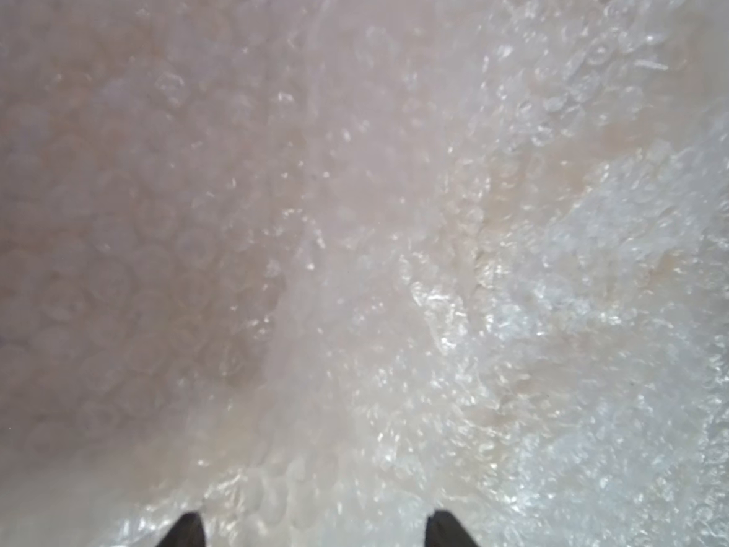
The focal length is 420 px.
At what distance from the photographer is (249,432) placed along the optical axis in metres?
0.117

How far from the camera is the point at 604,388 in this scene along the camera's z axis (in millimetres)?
187

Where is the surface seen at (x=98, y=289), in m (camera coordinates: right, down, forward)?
(-0.066, 0.004, 0.096)

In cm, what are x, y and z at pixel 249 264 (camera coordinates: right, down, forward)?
(-3.2, -0.2, 11.3)

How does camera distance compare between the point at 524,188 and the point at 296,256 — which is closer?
the point at 296,256

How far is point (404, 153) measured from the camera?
133mm

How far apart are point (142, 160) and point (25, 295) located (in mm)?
41

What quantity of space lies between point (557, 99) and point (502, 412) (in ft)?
0.350

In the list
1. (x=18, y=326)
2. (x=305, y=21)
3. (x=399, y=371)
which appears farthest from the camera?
(x=399, y=371)

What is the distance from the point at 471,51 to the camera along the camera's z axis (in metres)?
0.141

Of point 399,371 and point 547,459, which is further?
point 547,459

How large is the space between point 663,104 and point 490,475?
0.153 m

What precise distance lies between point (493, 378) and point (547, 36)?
11.2 cm

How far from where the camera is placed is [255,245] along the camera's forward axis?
0.113m

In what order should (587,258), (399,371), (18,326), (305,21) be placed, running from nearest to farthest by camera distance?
1. (18,326)
2. (305,21)
3. (399,371)
4. (587,258)

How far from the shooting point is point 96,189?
9.4 cm

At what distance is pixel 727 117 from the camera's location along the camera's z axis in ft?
0.674

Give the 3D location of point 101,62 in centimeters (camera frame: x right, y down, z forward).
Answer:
(-6.2, -4.7, 9.4)

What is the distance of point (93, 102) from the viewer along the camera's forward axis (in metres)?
0.094

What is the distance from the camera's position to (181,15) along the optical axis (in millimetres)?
102

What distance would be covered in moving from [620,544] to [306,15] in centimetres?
24.4

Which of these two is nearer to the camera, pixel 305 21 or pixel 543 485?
pixel 305 21

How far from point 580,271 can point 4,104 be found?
0.187 metres
